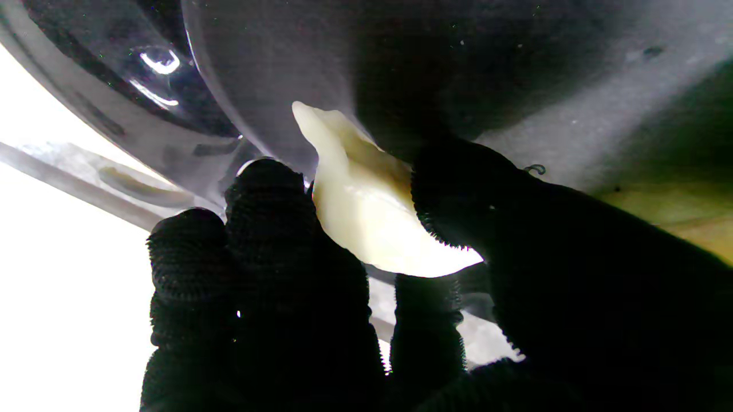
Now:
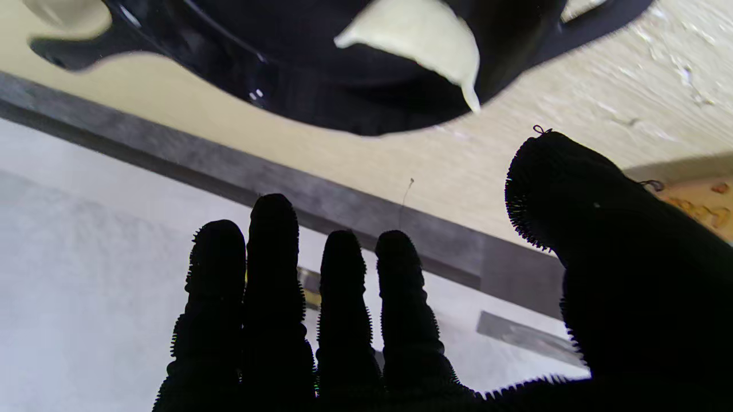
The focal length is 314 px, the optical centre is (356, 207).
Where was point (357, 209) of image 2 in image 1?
hidden
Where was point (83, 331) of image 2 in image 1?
out of view
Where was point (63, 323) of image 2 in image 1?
out of view
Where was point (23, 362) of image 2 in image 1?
out of view
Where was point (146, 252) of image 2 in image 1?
hidden
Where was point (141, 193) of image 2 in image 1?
hidden
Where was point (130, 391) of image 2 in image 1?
out of view
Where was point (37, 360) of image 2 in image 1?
out of view
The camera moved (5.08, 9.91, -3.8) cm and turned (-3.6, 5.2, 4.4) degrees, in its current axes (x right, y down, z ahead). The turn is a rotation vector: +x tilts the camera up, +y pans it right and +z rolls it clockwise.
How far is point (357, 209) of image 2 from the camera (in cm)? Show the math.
Match in image 1: hidden, so can't triangulate
Estimated depth ≈ 47.8 cm
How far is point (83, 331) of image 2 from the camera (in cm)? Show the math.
Match in image 1: out of view, so can't triangulate
Estimated depth ≈ 35.4 cm
